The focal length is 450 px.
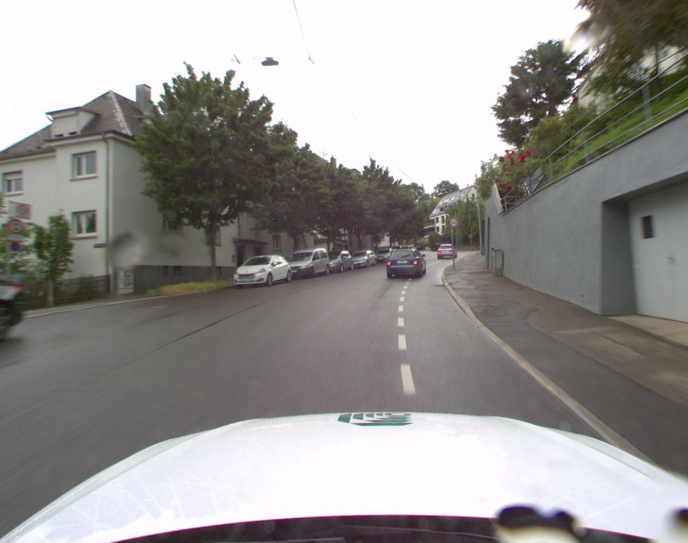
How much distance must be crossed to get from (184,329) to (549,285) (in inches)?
348

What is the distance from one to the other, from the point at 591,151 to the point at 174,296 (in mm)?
14231

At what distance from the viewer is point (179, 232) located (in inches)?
1013

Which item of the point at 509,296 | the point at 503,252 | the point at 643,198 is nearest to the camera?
the point at 643,198

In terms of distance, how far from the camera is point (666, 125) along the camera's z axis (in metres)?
6.42

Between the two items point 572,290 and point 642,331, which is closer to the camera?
point 642,331

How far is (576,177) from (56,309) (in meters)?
13.9

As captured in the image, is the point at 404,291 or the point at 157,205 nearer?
the point at 404,291

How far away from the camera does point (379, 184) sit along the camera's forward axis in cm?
5174

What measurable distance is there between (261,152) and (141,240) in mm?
7579

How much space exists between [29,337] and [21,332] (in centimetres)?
82

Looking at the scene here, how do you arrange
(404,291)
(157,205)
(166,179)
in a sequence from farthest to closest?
(157,205) > (166,179) > (404,291)

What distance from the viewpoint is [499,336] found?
7499 mm

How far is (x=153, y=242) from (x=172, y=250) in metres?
1.45

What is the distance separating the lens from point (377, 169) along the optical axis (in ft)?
174

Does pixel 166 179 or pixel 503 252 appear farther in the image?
pixel 166 179

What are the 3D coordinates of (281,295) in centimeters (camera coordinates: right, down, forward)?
(-194, 70, 1436)

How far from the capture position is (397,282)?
18.8m

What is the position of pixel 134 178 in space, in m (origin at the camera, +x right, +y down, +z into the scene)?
(-10.24, -4.57, 22.43)

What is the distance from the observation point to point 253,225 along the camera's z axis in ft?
109

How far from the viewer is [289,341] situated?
7.32 m

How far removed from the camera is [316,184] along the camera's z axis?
3023 cm

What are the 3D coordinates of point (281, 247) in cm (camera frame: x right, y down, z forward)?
(-509, -206, 3746)
